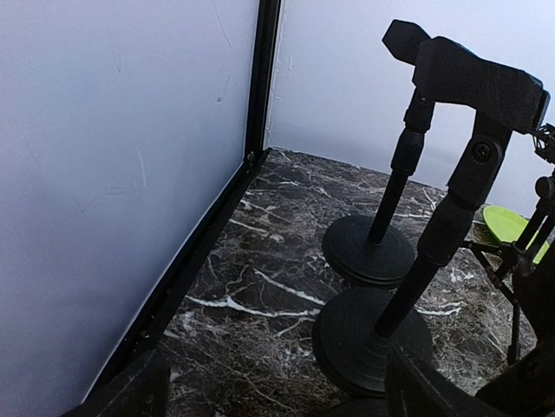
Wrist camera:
Input: What's the depth to the spot at pixel [78, 175] (meters)?
Output: 0.160 meters
Input: How far is the spot at pixel [78, 175] to the spot at pixel [139, 22] (meters)?
Output: 0.117 meters
Input: If I'm looking through this camera, how far away is the spot at pixel [139, 22] (meters)?
Output: 0.170 meters
Input: Tell me if the spot at pixel [291, 294] is nearer to the camera than 0.1 meters. Yes or no?
Output: no
Input: Which one is less deep in the scene, the spot at pixel [329, 327] or the spot at pixel [101, 182]?
Output: the spot at pixel [101, 182]
Input: Tell me the distance between the spot at pixel [329, 327] and the spot at pixel [101, 182]. Report lengths in meters.
Output: 0.206 meters
